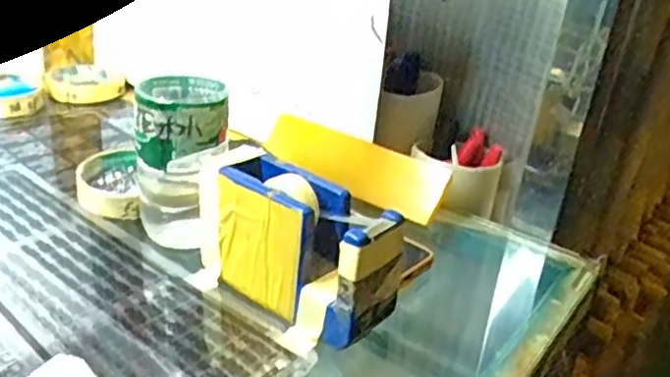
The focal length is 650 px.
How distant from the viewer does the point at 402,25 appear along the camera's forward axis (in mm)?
705

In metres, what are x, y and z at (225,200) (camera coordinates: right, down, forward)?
(-0.069, 0.008, 0.412)

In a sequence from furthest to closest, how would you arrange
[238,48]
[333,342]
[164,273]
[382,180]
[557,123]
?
[238,48]
[382,180]
[557,123]
[164,273]
[333,342]

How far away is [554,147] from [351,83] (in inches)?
7.36

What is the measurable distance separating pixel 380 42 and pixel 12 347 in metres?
0.36

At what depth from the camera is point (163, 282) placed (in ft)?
1.42

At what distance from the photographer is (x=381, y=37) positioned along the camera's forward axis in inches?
21.55

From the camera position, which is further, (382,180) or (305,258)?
(382,180)

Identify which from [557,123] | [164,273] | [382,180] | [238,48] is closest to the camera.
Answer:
[164,273]

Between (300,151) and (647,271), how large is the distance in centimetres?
75.7

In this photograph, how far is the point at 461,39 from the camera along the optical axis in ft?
2.14

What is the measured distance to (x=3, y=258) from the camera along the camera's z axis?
44.0 centimetres

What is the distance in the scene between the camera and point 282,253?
1.284ft

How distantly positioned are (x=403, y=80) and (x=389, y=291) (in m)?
0.37

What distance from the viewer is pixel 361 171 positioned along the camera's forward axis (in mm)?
603

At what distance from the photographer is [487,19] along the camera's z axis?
0.62 m

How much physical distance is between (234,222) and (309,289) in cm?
6.6

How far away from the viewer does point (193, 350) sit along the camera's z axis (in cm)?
37.5

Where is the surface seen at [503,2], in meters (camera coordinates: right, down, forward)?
(0.157, -0.174, 0.607)

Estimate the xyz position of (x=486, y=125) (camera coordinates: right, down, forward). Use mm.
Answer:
(150, -63, 642)

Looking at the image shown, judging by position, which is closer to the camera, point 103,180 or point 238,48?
point 103,180

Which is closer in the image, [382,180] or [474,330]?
[382,180]

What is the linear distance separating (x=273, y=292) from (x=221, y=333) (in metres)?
0.04
